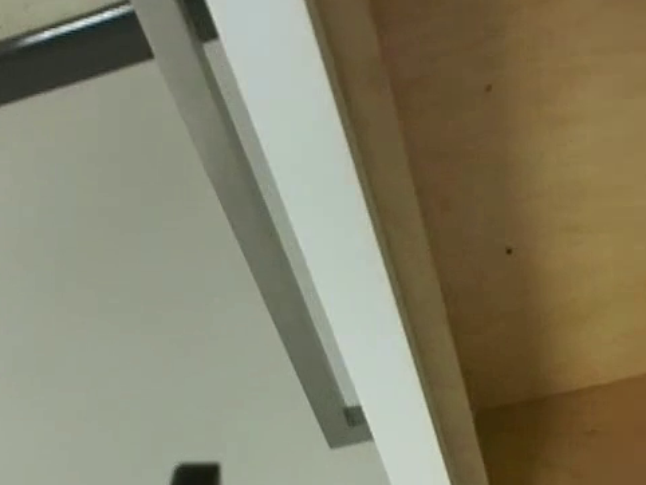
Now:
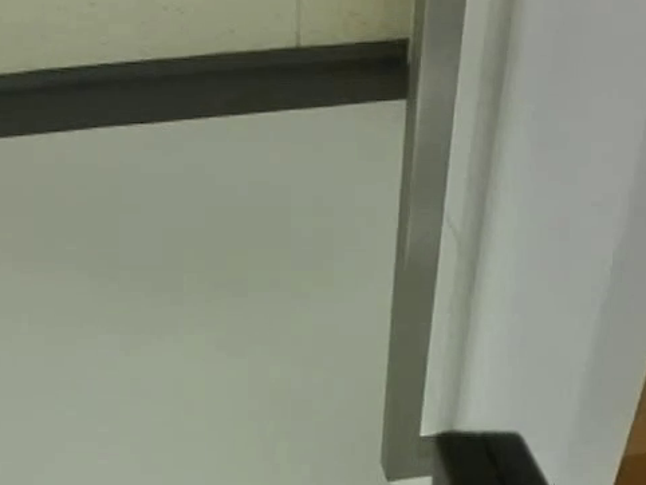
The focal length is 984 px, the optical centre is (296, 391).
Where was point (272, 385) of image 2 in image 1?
hidden
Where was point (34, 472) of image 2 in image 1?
hidden
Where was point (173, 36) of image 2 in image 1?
out of view
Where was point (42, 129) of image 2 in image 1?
hidden
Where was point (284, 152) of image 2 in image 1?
out of view
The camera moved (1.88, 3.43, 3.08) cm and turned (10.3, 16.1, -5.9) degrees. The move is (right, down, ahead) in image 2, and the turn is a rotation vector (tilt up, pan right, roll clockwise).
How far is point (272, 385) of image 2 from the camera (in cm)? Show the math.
In image 1: hidden, so can't triangulate
Estimated depth ≈ 60.4 cm
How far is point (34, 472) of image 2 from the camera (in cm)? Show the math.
In image 1: hidden, so can't triangulate
Estimated depth ≈ 55.6 cm
